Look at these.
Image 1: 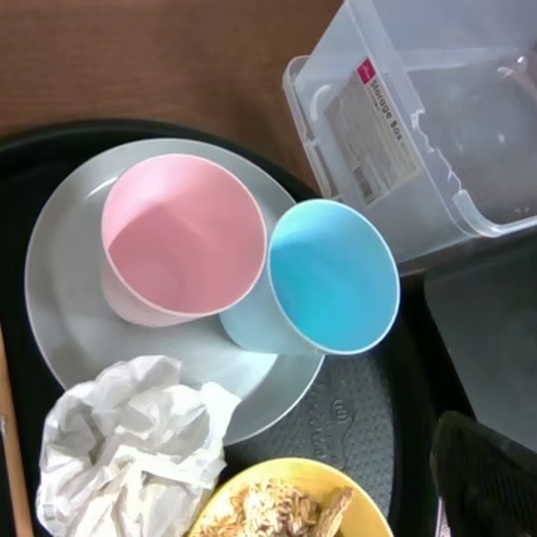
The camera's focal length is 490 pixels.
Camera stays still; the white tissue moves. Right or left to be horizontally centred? right
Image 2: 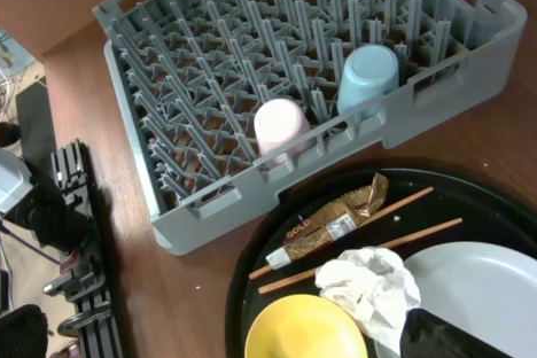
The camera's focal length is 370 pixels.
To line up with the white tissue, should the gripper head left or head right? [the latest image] right
